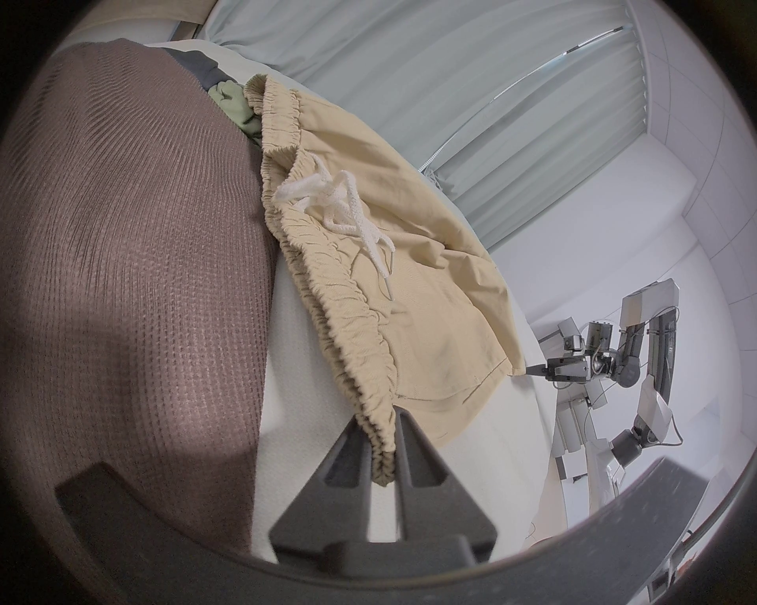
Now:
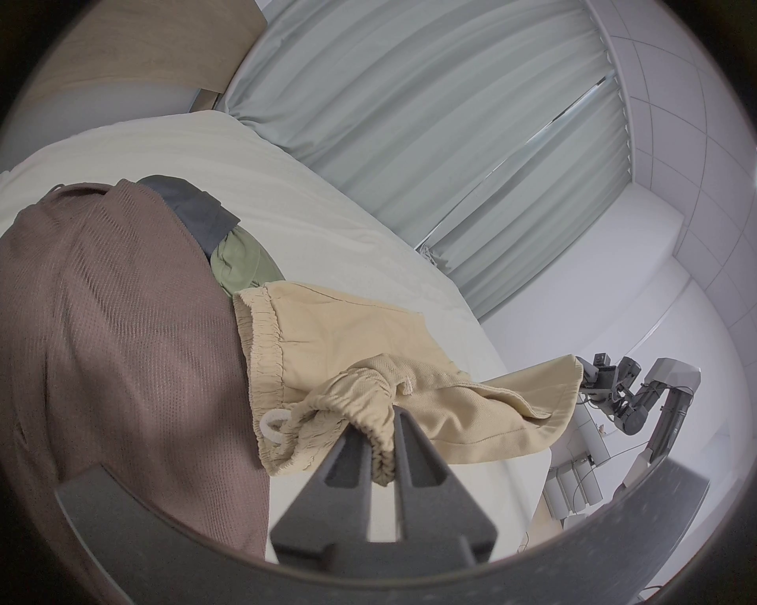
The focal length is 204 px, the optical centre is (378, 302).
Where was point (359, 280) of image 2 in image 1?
hidden
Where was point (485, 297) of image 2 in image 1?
[492, 227]
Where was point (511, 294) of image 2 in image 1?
[518, 227]
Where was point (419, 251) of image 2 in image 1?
[424, 173]
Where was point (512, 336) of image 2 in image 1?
[518, 270]
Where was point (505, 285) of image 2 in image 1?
[513, 217]
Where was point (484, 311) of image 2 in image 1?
[491, 242]
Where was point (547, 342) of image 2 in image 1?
[552, 279]
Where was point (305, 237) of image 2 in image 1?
hidden
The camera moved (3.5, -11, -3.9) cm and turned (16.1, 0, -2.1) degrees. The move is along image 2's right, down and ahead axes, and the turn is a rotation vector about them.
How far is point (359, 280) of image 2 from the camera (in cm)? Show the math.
Match in image 1: hidden, so can't triangulate
Depth by eye ≈ 46.3 cm
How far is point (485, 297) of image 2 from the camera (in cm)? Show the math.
Match in image 1: (492, 227)
Lens distortion: too large to triangulate
Depth by eye ≈ 190.6 cm
